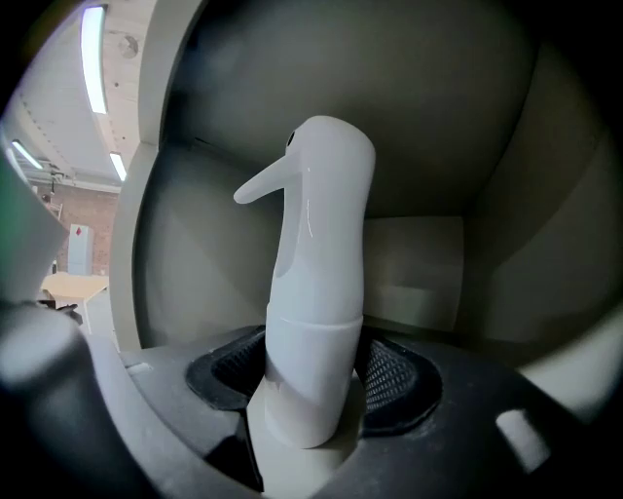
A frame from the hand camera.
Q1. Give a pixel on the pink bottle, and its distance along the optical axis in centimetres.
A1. No pink bottle in view, so I can't say.

Q2. Along the viewing direction, how far away is the spray bottle? (in centimetres)
A2. Roughly 6.2 cm.

